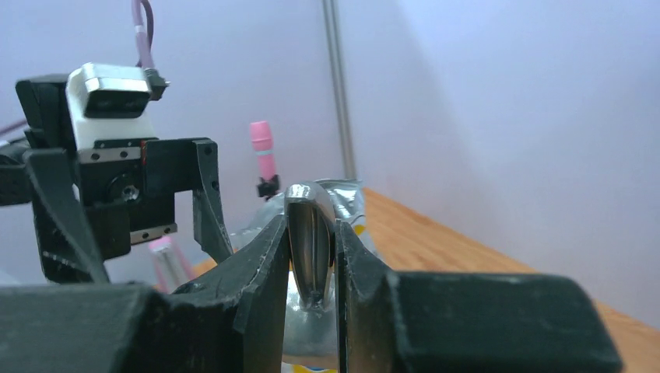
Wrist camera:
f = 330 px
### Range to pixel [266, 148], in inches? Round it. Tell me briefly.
Pixel [266, 148] appears at a camera distance of 28 inches.

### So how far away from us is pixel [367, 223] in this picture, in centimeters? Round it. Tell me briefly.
Seen from the camera, pixel [367, 223] lies at a depth of 91 centimeters.

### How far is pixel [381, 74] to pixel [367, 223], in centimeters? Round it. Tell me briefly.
As the crow flies, pixel [381, 74] to pixel [367, 223] is 39 centimeters.

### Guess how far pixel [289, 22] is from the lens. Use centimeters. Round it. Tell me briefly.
The z-distance from the camera to pixel [289, 22] is 86 centimeters.

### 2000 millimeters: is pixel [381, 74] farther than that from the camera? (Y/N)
N

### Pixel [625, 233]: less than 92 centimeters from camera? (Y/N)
Y

